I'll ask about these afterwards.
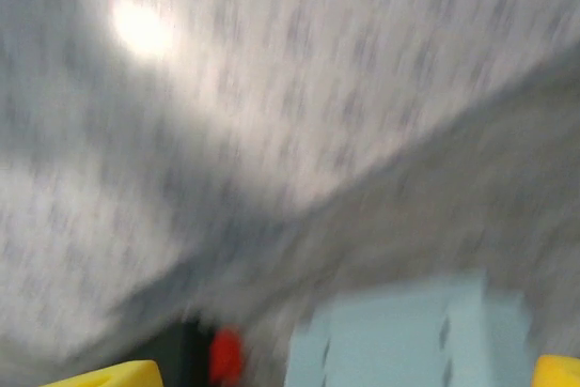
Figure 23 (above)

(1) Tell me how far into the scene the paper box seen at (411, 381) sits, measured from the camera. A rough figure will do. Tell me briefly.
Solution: Close to 0.43 metres.
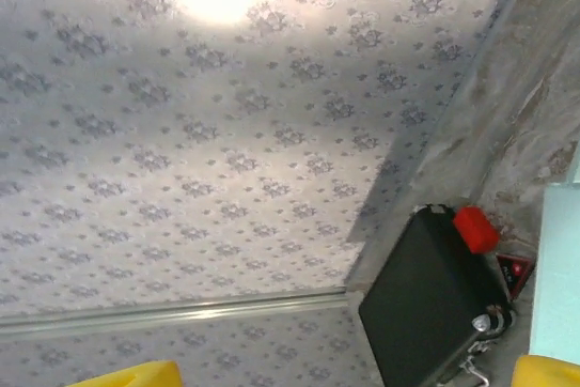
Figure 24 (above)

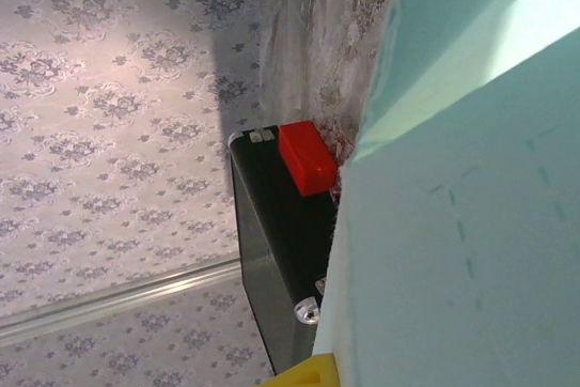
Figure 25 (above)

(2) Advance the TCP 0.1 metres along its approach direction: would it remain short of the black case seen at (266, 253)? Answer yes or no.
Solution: Yes.
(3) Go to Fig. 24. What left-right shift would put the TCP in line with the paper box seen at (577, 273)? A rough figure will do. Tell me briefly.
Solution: Roughly 0.12 metres right.
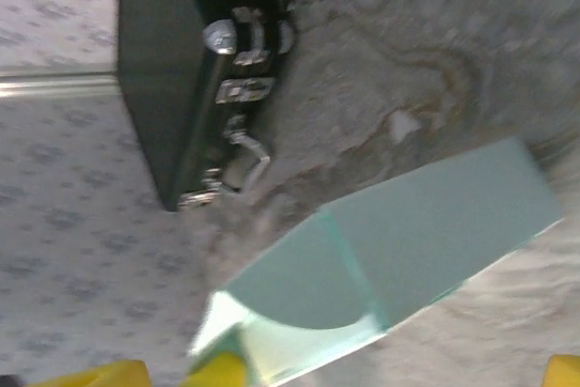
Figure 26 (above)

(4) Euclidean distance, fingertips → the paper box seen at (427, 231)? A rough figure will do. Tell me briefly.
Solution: Around 0.06 metres, I'd say.
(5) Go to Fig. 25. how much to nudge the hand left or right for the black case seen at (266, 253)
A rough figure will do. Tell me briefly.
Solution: Maybe 0.07 metres left.
